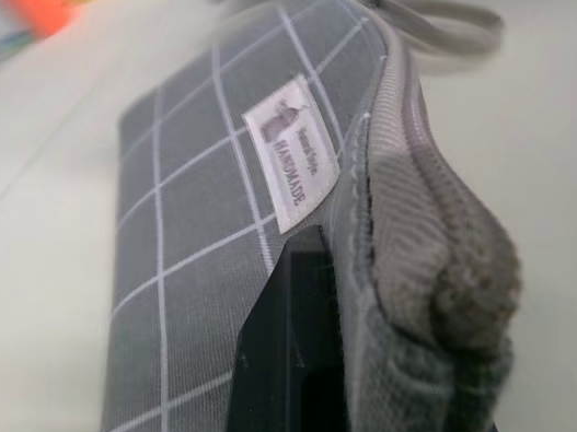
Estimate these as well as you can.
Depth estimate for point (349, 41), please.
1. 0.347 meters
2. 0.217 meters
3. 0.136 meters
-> 3
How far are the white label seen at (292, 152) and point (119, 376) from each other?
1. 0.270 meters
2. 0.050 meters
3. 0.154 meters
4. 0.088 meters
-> 4
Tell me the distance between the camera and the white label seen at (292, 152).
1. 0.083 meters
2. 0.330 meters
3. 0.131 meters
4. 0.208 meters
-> 3
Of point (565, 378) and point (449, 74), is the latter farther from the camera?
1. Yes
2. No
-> 1
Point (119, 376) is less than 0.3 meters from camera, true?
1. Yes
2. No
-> 1
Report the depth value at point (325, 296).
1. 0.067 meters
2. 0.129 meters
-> 1
